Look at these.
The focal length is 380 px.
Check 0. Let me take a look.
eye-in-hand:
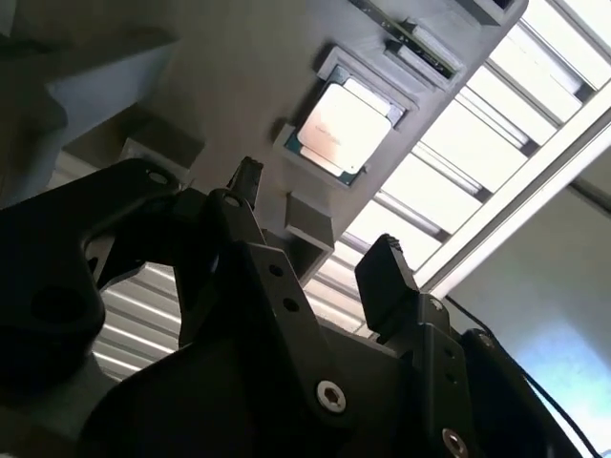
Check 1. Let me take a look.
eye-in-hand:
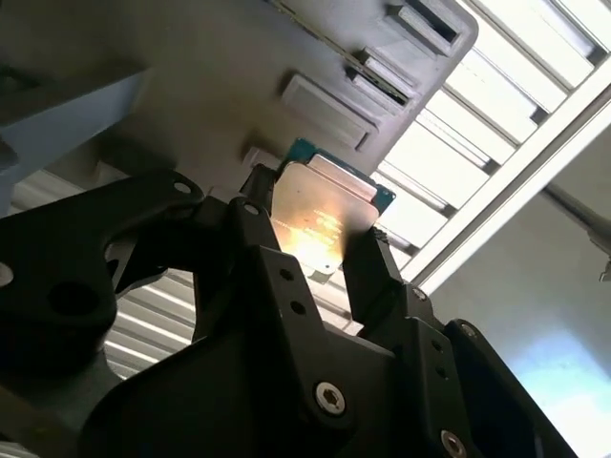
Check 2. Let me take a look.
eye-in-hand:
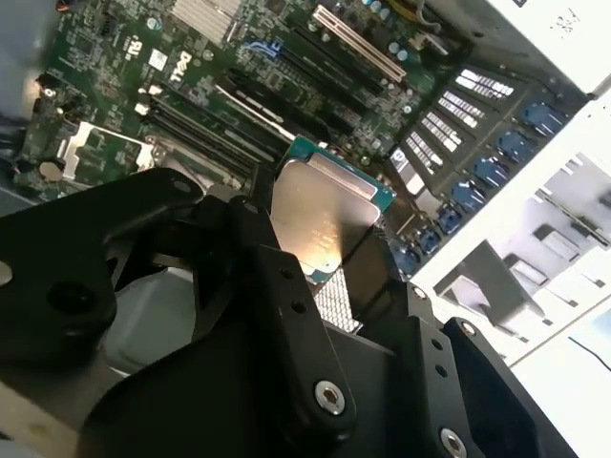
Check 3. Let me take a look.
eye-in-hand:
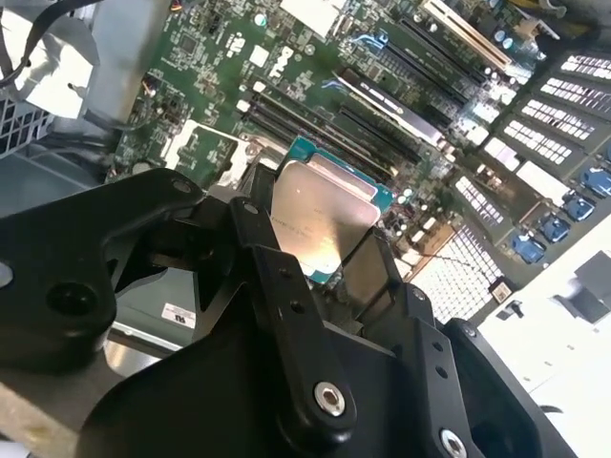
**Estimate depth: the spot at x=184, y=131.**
309 mm.

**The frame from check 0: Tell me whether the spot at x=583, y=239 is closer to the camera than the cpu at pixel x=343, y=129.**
Nope.

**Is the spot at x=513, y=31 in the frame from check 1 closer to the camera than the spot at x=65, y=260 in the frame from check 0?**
Nope.

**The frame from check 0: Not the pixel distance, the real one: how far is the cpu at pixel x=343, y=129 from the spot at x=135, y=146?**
109 mm.

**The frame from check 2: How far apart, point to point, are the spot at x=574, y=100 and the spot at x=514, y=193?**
55 mm.

